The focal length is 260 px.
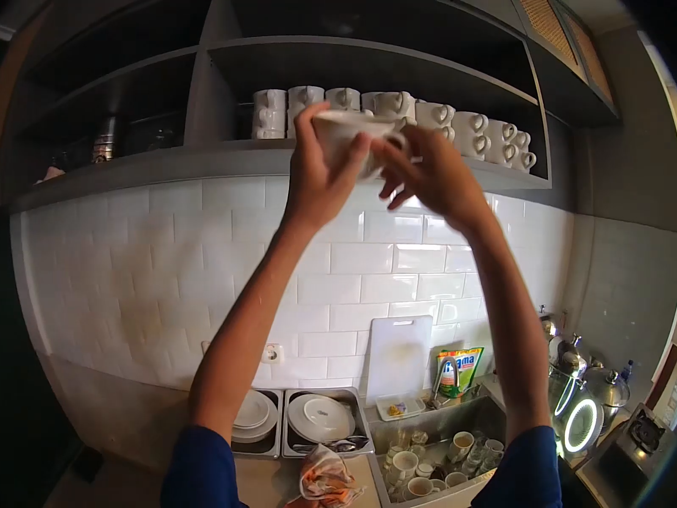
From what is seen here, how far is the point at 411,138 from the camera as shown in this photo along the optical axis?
0.22 meters

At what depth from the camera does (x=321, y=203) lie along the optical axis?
0.817 feet

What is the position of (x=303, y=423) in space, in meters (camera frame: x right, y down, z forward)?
(-0.096, 0.520, 0.674)

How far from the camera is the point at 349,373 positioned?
877mm

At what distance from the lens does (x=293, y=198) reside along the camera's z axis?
0.26m

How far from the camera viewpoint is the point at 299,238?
0.25 meters

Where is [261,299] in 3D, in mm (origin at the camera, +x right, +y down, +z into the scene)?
(-75, 45, 244)

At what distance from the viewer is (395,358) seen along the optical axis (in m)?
0.87

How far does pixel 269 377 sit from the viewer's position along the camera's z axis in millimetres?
837

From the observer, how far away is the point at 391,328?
33.88 inches

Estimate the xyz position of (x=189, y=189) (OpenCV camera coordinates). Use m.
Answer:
(-0.454, -0.205, 0.692)

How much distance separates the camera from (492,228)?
0.626ft
